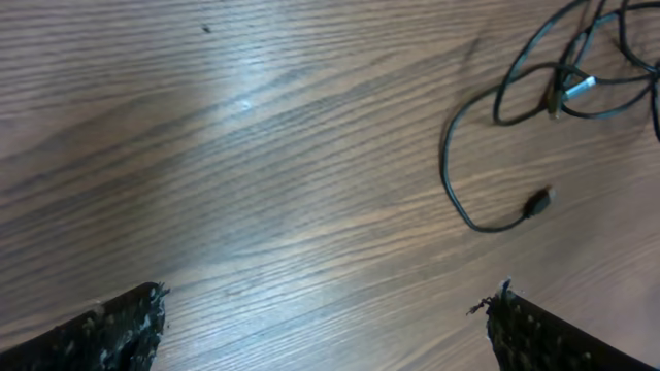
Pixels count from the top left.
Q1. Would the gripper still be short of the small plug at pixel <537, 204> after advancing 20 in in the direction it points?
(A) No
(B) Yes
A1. (A)

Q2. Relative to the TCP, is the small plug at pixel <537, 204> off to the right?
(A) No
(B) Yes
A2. (B)

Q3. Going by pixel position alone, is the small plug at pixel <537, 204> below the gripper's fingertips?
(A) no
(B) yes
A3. (A)

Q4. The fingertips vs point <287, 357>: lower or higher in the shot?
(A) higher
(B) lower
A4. (A)

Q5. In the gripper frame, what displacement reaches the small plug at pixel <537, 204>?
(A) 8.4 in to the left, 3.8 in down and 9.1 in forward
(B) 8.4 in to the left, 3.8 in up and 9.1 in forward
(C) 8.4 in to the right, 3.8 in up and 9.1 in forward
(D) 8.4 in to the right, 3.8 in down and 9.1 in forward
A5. (D)

